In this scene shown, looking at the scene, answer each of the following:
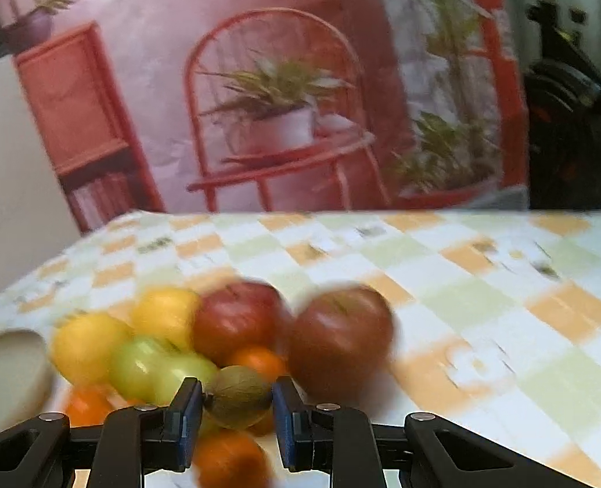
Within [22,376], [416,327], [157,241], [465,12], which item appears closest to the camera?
[416,327]

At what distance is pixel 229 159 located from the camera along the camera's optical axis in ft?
3.174

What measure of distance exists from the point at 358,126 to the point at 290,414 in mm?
986

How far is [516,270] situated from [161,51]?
823 mm

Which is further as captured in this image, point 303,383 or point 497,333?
point 497,333

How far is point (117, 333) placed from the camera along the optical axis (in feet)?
0.945

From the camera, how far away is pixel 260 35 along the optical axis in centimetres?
88.5

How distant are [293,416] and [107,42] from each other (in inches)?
36.86

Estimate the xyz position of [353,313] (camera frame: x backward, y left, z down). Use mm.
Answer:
(-221, -28, 35)

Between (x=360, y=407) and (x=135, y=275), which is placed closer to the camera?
(x=360, y=407)

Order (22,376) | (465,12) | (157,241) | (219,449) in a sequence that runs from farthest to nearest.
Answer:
(465,12) → (157,241) → (22,376) → (219,449)

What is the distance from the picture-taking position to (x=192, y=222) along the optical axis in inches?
23.72

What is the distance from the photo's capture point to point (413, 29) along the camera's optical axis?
0.968 m

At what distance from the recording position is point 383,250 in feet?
1.303

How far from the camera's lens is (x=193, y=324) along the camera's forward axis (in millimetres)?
261

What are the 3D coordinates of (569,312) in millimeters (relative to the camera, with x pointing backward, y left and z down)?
(-253, -186, 41)

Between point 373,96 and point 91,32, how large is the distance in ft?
2.169

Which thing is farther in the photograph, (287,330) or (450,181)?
(450,181)

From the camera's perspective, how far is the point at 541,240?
347mm

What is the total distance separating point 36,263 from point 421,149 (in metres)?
1.197

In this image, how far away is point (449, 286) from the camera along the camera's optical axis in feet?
1.045

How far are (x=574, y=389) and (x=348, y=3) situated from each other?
0.959 m

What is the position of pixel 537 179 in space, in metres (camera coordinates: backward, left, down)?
(-1.232, -0.764, -0.221)
